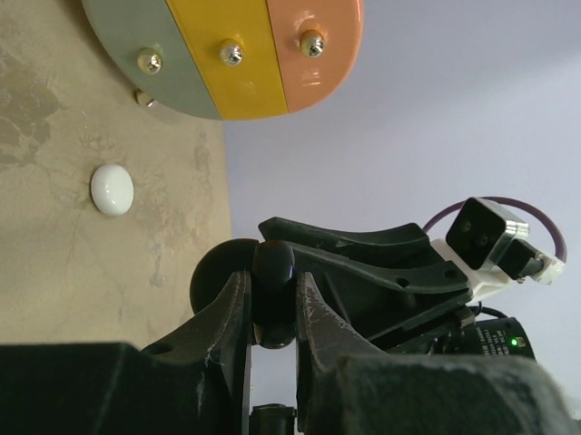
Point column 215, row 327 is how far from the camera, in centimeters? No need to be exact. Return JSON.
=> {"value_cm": 9}
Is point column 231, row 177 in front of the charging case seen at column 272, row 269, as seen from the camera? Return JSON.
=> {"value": false}
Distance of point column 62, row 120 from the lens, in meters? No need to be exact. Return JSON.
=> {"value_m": 0.29}
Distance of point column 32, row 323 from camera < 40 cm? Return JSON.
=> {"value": true}
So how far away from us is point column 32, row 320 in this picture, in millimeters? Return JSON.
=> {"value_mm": 253}
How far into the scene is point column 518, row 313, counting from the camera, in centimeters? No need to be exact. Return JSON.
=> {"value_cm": 78}
